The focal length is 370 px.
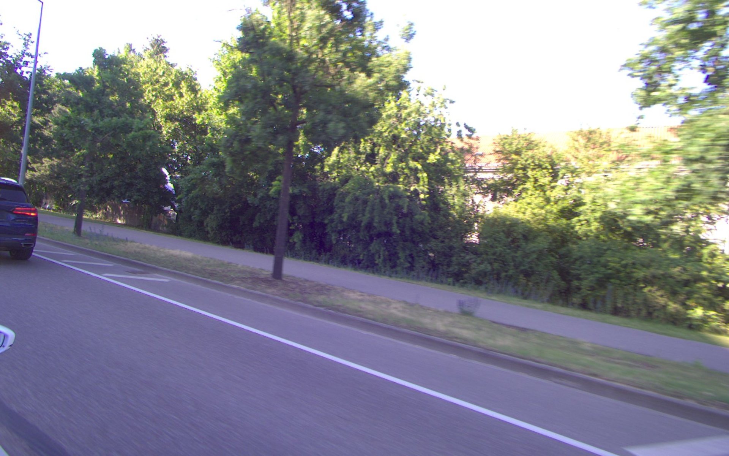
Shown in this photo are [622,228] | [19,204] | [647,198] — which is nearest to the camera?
[647,198]

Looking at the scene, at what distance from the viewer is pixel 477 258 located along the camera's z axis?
16040 millimetres

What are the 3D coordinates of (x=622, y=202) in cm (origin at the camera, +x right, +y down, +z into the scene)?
(421, -56, 615)

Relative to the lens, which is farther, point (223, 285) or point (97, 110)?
point (97, 110)

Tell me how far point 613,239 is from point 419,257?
291 inches

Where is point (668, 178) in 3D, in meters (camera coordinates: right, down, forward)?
(4.55, -0.87, 5.65)

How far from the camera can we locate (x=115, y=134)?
44.1ft

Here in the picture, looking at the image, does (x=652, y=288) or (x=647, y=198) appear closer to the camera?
(x=647, y=198)

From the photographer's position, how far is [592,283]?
12.5m

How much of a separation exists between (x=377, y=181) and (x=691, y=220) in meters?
13.5

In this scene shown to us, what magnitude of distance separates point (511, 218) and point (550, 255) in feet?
10.8

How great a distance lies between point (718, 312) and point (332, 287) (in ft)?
38.0

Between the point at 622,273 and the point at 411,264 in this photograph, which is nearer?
the point at 622,273

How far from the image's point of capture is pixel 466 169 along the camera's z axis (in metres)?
20.2

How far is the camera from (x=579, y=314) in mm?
10972

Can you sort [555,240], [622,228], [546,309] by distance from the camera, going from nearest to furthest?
[546,309]
[622,228]
[555,240]

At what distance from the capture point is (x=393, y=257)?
52.7 ft

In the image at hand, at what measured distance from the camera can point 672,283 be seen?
36.6 feet

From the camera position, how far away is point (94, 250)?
10.8 metres

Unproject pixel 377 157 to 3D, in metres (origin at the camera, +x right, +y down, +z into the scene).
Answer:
(0.52, -3.45, 16.57)

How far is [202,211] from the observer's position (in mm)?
19676

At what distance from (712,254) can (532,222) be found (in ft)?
19.5

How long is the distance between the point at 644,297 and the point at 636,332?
3.32 m
